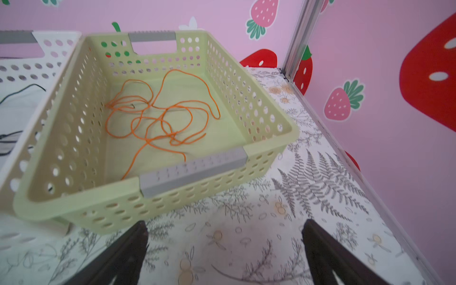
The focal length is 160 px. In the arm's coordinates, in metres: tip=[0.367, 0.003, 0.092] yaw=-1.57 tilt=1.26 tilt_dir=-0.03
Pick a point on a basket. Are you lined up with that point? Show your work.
Basket: pixel (87, 196)
Spot straight below the gripper: (215, 260)
Offset right in the image ≈ -0.082 m
Offset up in the image ≈ 0.015 m
Image right, in the arm's axes = (cos(yaw), sin(yaw)) = (cos(-1.57), sin(-1.57)) = (0.001, -1.000)
Image up, in the arm's axes = (-sin(yaw), cos(yaw)) = (1.000, 0.001)
Move = offset right · image right + offset up · image up = -0.082 · (0.001, -1.000) + 0.015 · (1.000, 0.001) = (0.015, 0.082) m
Target = tip + move = (0.367, 0.003) + (0.015, 0.082) = (0.382, 0.085) m
Distance to move = √(0.015² + 0.082²) = 0.083 m
Lined up (within 0.02 m)? 0.083 ≥ 0.02, so no
